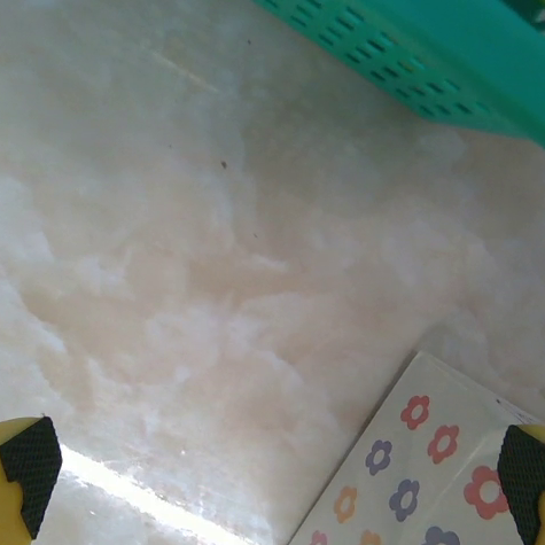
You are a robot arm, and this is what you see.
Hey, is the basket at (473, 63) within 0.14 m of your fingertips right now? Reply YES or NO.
YES
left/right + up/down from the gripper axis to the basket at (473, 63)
0.031 m to the right / 0.071 m up
